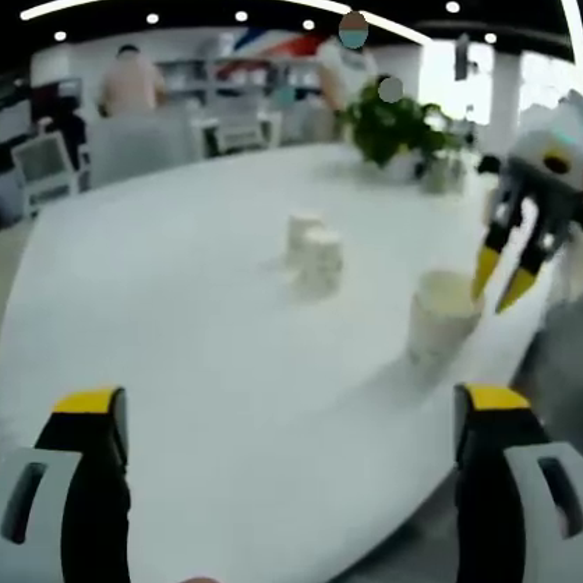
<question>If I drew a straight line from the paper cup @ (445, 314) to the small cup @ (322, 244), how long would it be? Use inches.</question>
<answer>7.2 in</answer>
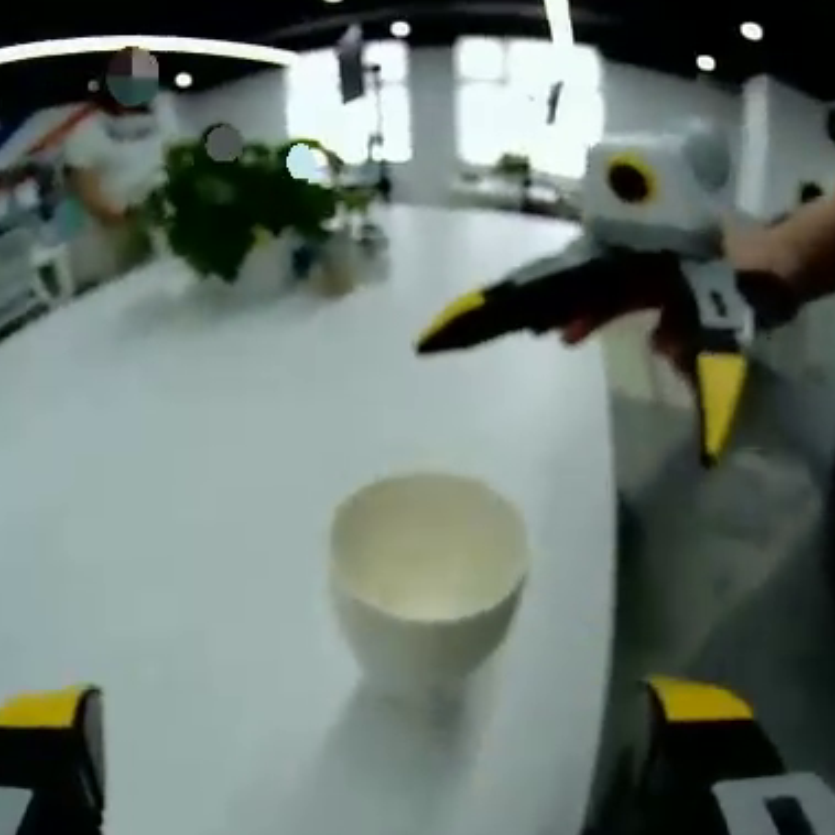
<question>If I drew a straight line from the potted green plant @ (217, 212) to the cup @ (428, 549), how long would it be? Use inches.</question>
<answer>25.4 in</answer>
